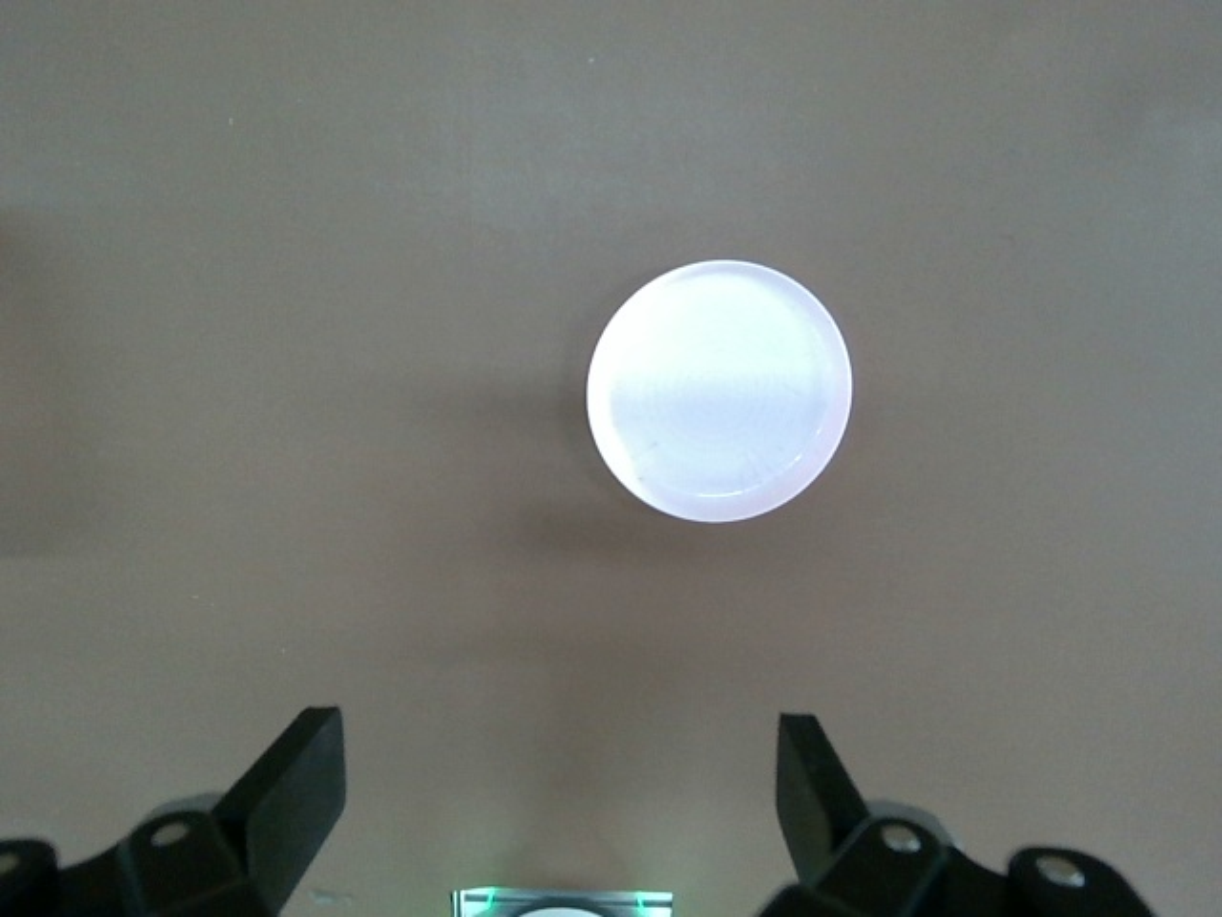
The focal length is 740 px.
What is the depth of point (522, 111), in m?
0.48
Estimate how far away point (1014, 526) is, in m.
0.56
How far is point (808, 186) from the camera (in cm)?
49.6
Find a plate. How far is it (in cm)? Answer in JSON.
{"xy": [718, 386], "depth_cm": 52.5}
